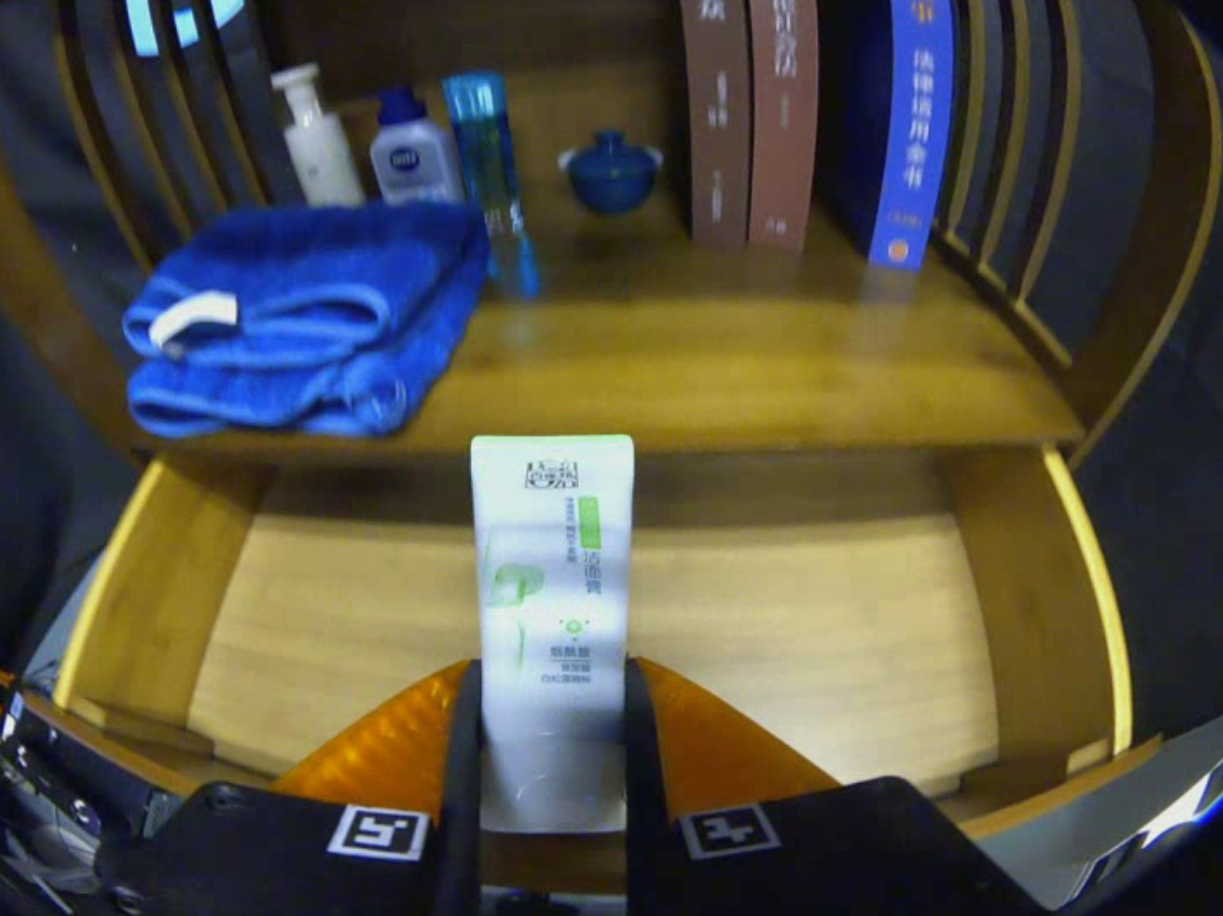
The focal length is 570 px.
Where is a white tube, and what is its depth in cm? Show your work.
Pixel: (551, 612)
Opposite edges: (480, 634), (626, 634)
Span in pixels = 626 - 480 = 146 px
True span ~ 3.5 cm
Depth = focal length * true span / span in pixels = 570 * 3.5 / 146 = 13.7 cm
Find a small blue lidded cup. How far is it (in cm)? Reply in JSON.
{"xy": [612, 170], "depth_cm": 34.2}
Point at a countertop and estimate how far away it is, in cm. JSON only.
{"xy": [719, 387], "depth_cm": 24.9}
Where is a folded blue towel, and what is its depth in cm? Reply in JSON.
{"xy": [304, 317], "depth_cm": 24.1}
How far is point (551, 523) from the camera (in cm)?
13.1
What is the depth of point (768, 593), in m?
0.30
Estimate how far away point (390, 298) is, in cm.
23.5
